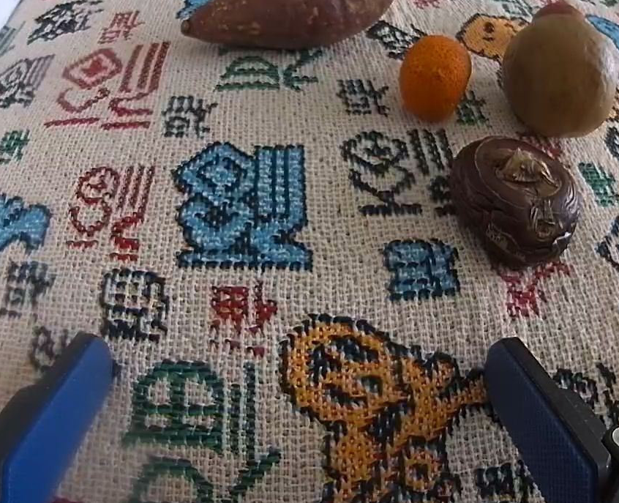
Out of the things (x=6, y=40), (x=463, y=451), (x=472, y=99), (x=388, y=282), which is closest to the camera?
(x=463, y=451)

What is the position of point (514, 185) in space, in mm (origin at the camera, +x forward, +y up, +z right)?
(122, 18, 60)

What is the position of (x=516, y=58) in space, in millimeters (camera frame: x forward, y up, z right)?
(146, 71, 79)

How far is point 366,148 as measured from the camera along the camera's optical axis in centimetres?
15.6

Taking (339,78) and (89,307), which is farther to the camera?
(339,78)

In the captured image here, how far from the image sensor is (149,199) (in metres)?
0.142

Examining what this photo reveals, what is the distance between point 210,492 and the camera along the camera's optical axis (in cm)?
9.7

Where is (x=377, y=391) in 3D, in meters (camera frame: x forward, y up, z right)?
(0.112, -0.036, 0.017)

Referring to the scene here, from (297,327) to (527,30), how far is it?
0.136 m

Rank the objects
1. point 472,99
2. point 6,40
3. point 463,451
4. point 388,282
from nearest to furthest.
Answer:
point 463,451
point 388,282
point 472,99
point 6,40

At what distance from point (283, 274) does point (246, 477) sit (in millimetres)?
57

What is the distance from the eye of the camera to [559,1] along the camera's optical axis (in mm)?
239

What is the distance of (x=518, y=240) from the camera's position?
0.396 ft

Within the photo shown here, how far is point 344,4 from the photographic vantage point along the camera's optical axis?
0.534 ft

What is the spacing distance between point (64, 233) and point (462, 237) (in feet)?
0.421

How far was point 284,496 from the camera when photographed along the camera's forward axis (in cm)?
9.7

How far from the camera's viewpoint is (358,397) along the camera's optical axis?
111 mm

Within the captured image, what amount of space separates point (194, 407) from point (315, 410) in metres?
0.031

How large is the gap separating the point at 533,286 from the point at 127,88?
17.4cm

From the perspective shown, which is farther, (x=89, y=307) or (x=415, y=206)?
(x=415, y=206)

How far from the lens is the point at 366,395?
0.111m

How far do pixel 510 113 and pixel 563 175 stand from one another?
5.7 centimetres
